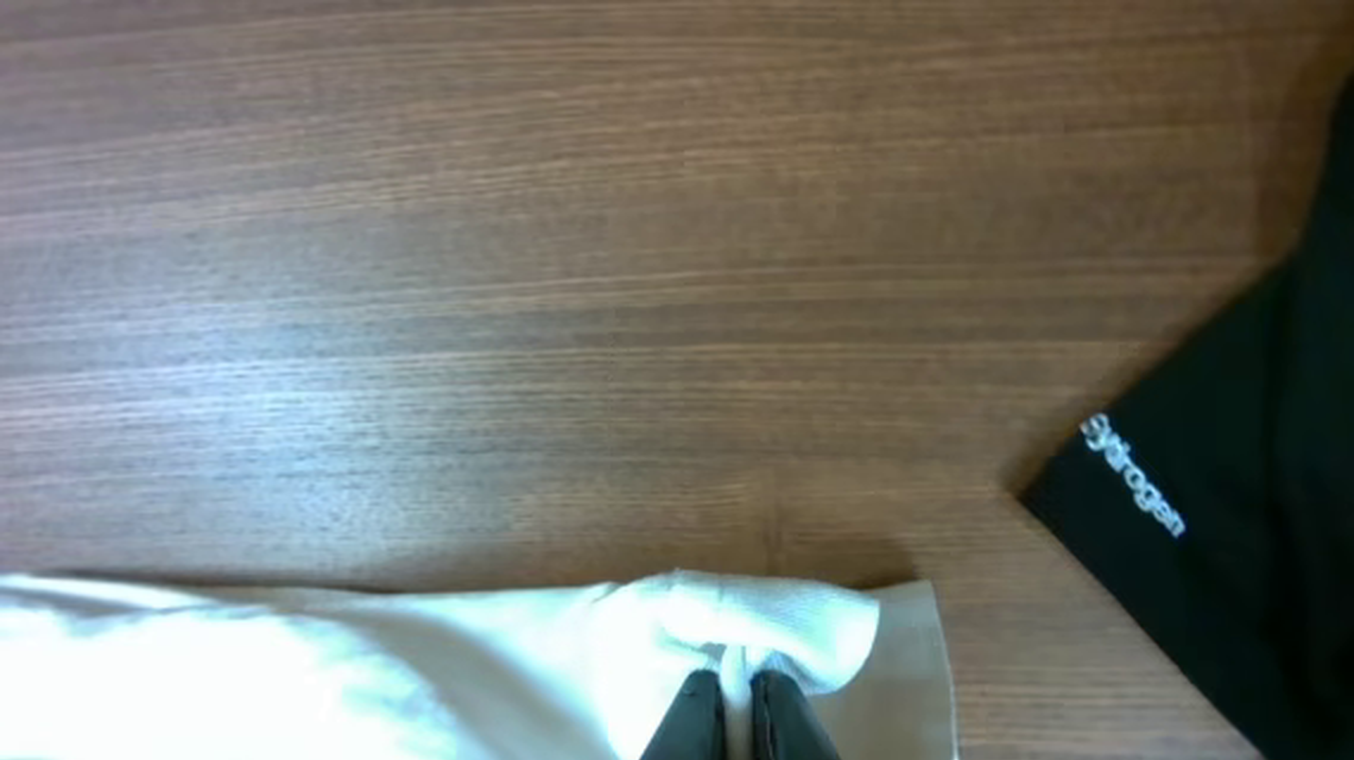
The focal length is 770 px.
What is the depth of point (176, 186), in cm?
29.8
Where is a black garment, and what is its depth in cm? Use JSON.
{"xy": [1279, 497], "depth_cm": 24.9}
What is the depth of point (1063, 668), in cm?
26.2
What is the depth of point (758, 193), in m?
0.28
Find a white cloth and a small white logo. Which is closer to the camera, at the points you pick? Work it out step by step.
White cloth: pixel (241, 720), depth ~ 28.2 cm
Small white logo: pixel (1105, 442), depth ~ 25.3 cm
Comparison: 25.3 < 28.2
Answer: small white logo
